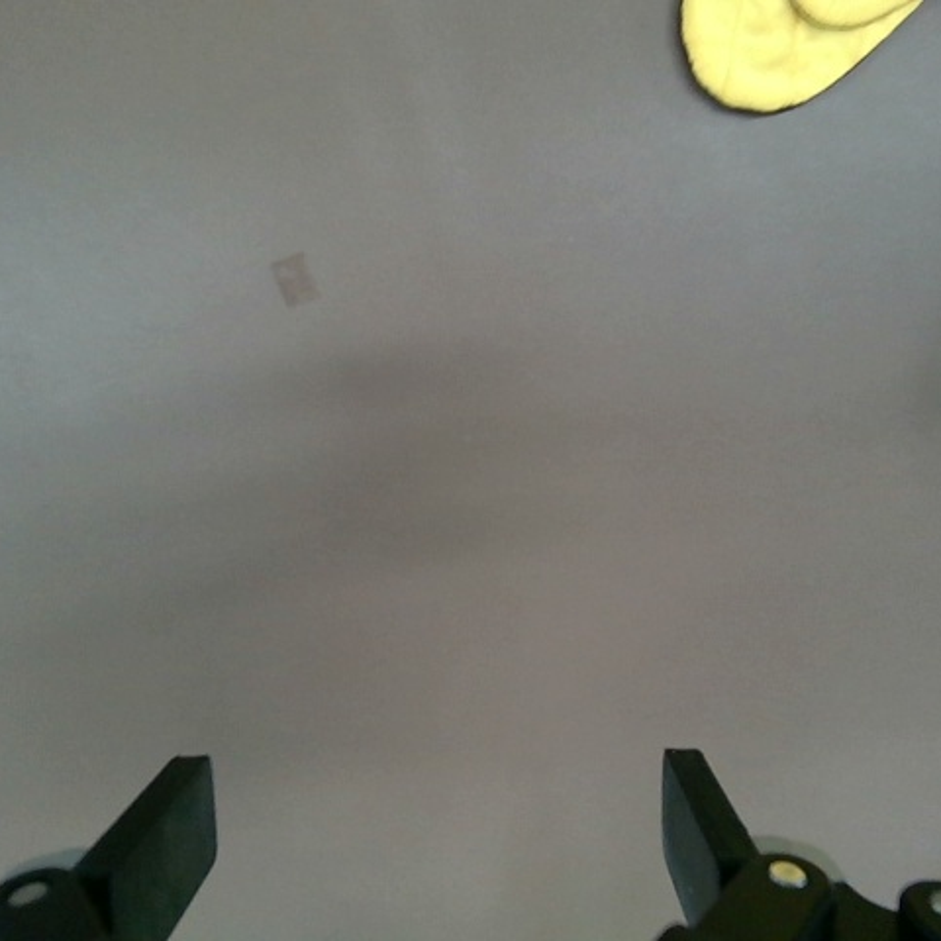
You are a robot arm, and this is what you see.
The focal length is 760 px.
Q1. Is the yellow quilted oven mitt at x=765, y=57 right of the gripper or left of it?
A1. Right

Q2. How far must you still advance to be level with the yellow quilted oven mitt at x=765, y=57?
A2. 27.8 cm

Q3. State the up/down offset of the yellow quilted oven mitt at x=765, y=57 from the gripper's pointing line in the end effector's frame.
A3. Up: 27.2 cm

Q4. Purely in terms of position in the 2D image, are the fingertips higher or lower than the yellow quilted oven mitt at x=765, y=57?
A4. Lower

